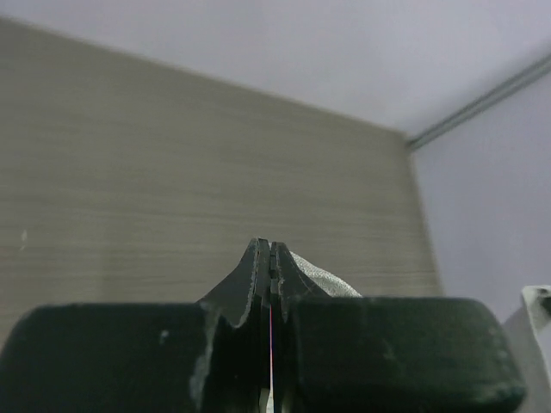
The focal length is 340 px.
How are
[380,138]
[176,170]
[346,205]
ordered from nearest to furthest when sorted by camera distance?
[176,170], [346,205], [380,138]

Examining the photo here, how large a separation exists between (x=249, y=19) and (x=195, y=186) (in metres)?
0.31

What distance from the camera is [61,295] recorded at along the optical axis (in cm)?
46.8

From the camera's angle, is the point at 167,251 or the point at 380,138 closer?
the point at 167,251

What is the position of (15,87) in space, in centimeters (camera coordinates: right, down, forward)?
(-42.3, -19.6, 54.1)

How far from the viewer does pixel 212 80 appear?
2.368 ft

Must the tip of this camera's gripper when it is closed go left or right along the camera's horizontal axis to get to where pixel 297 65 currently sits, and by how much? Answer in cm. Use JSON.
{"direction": "right", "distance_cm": 4.8}

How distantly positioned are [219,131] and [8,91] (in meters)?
0.36

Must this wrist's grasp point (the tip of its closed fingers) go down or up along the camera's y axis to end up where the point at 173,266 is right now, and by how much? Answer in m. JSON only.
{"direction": "down", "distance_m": 0.078}

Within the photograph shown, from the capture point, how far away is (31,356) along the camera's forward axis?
0.03m

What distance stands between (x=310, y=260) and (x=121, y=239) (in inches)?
14.25

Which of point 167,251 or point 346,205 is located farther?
point 346,205

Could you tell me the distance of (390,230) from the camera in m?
0.86

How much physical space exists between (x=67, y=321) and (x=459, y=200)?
0.95 metres

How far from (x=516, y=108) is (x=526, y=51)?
12.0cm

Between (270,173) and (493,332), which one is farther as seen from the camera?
(270,173)

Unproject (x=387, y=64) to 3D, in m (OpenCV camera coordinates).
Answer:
(0.242, -0.312, 0.730)

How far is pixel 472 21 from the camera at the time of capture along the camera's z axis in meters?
0.64

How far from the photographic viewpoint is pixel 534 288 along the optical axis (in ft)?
1.25

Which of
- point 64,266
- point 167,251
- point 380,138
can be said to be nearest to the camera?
point 64,266

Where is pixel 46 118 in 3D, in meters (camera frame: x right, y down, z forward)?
(-0.375, -0.147, 0.547)

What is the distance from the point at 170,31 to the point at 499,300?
881mm

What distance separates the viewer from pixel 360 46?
67.2 cm

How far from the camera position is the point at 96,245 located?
0.51 m

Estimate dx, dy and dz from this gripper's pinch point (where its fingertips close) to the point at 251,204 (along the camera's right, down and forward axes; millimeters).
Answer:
(-46, -26, 532)

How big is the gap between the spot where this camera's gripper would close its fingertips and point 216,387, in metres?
0.11

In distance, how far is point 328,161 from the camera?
842 mm
